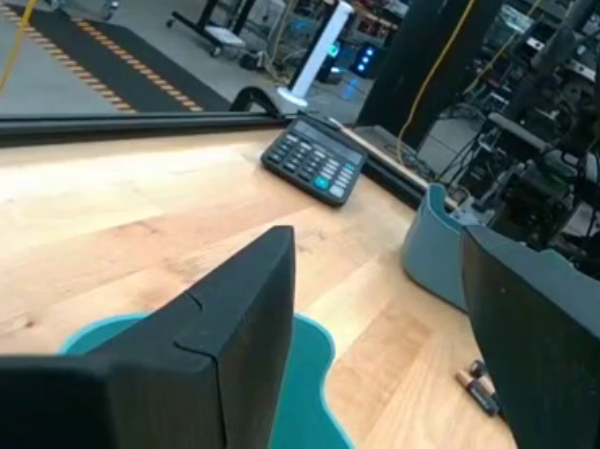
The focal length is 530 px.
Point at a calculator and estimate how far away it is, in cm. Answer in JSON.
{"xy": [318, 162], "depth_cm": 69.1}
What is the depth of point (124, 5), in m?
4.632
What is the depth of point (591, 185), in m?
1.140
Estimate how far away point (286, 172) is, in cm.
64.0
